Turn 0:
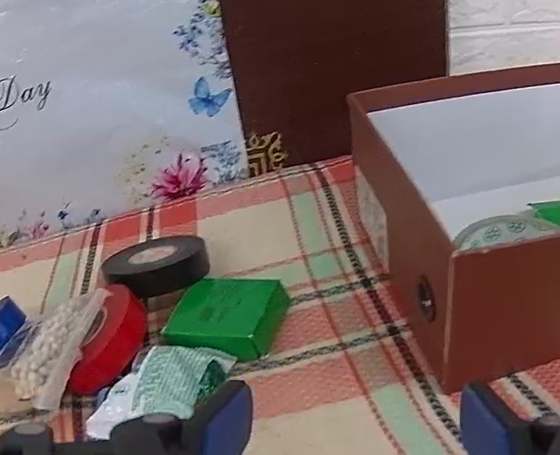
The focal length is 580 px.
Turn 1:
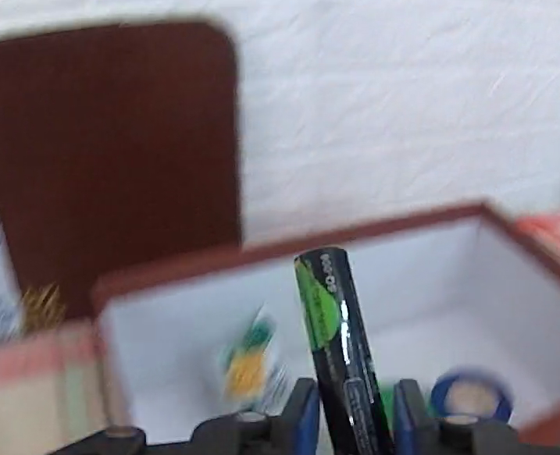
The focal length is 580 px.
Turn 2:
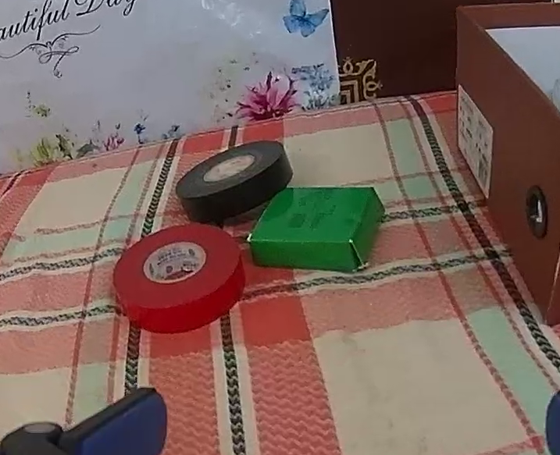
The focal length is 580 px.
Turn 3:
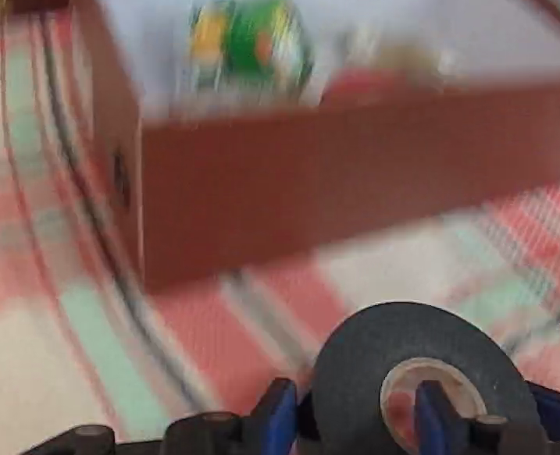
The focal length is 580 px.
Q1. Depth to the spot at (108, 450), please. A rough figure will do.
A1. 9 centimeters

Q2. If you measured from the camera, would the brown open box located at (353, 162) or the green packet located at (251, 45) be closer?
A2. The brown open box

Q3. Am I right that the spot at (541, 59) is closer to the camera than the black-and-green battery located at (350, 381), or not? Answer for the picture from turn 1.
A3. No

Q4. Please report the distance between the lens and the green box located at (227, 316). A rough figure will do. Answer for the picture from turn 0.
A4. 33 centimeters

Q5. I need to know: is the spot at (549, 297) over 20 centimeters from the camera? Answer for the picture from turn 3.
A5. Yes

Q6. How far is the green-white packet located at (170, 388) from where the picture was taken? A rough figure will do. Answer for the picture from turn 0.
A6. 29 centimeters

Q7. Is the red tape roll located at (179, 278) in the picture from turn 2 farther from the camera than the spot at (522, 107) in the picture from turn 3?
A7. Yes

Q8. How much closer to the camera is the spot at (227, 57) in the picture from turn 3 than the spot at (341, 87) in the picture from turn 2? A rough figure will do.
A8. 17 centimeters

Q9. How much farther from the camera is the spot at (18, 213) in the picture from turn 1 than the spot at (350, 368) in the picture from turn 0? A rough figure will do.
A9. 9 centimeters

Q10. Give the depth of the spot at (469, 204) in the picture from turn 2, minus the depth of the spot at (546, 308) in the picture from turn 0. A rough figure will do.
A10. 7 centimeters

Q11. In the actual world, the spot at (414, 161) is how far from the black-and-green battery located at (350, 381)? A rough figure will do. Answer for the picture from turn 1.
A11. 46 centimeters

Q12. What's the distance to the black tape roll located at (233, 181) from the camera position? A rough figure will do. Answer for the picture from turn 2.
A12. 33 centimeters

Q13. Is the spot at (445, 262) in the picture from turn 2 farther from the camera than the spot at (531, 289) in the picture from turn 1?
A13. No

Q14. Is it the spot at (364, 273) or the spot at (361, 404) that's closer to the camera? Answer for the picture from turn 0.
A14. The spot at (361, 404)

